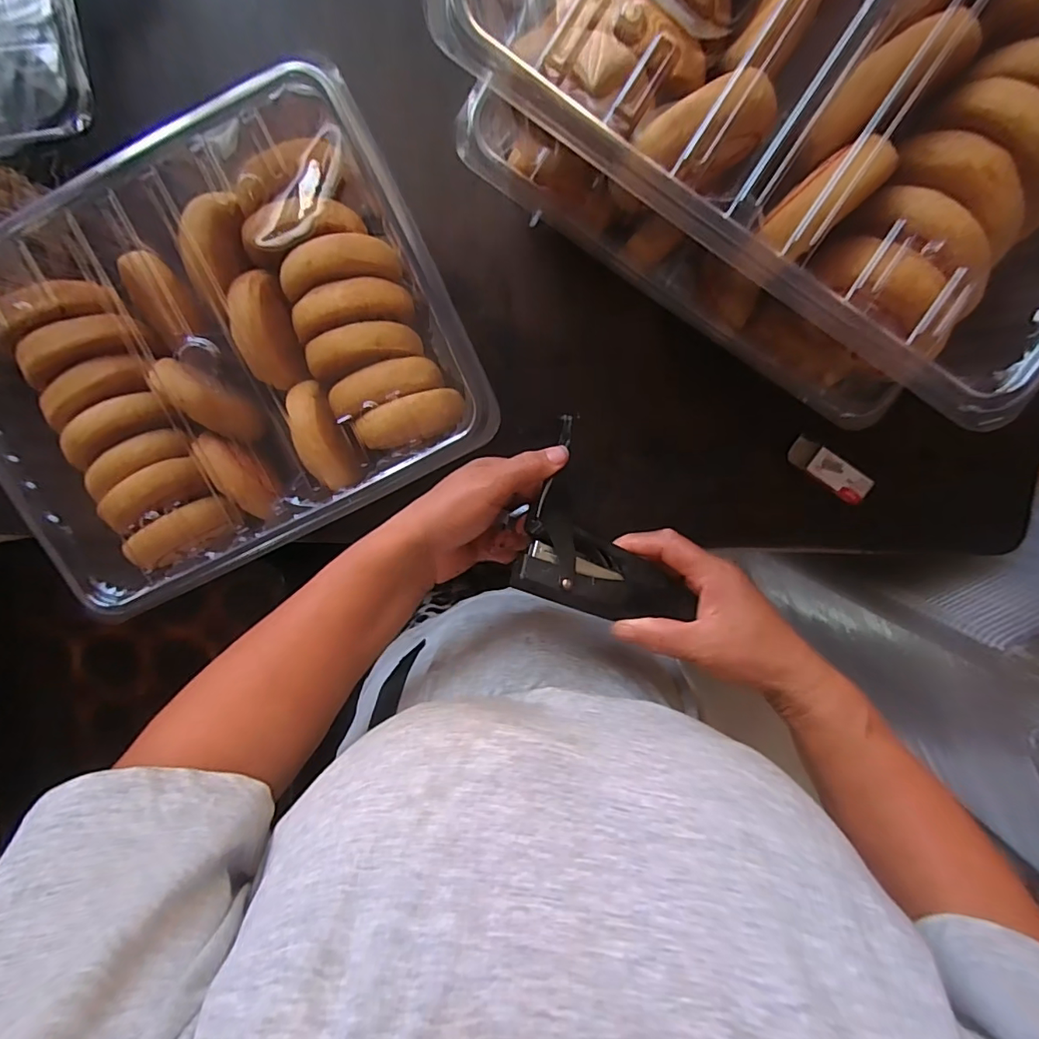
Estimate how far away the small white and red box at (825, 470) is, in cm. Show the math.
Opposite edges: (792, 444), (866, 496)
Physical span ~ 9.4 cm
Span in pixels = sqrt((866 - 792)**2 + (496 - 444)**2) = 90 px
Focal length ~ 510 px
Depth = focal length * physical span / span in pixels = 510 * 9.4 / 90 = 53.3 cm
